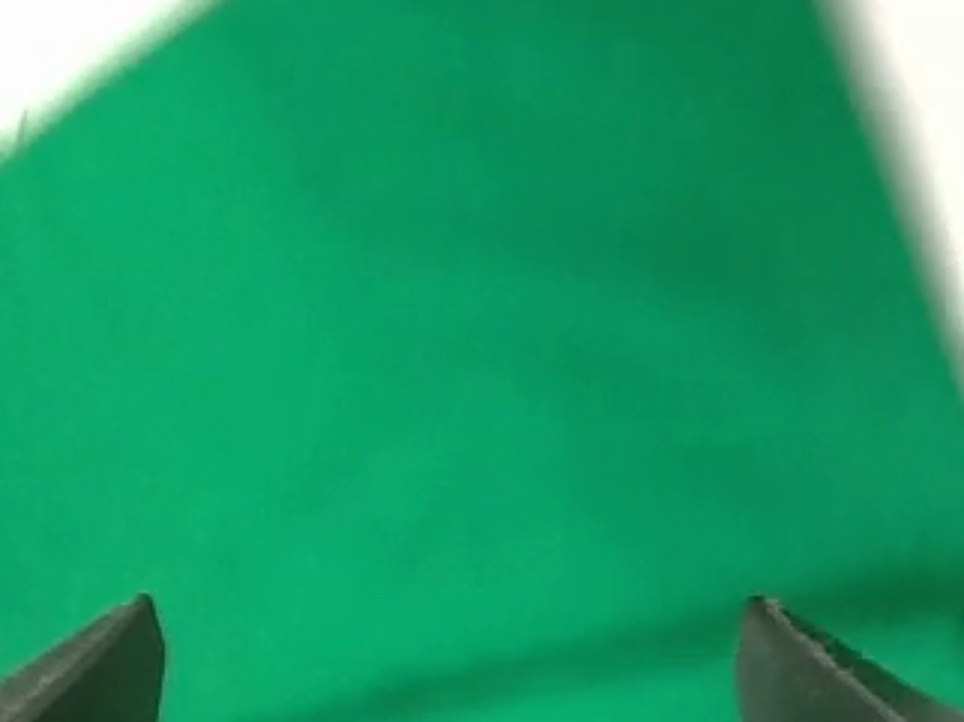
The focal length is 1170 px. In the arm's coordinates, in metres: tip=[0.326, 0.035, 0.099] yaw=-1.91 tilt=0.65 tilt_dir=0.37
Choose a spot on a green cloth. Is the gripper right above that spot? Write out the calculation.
Green cloth: at (450, 328)
Spot straight below the gripper: (652, 429)
Gap right in the image ≈ -0.041 m
Gap up in the image ≈ 0.015 m
Image right, in the arm's axes = (cos(yaw), sin(yaw)) = (cos(-1.91), sin(-1.91)) = (-0.333, -0.943)
Image up, in the arm's axes = (-sin(yaw), cos(yaw)) = (0.943, -0.333)
Move = gap right × image right + gap up × image up = -0.041 × (-0.333, -0.943) + 0.015 × (0.943, -0.333) = (0.028, 0.034) m
Goal = tip + move = (0.326, 0.035) + (0.028, 0.034) = (0.354, 0.069) m
Distance to move = √(0.028² + 0.034²) = 0.044 m
Lined up (within 0.02 m)? 0.044 ≥ 0.02, so no
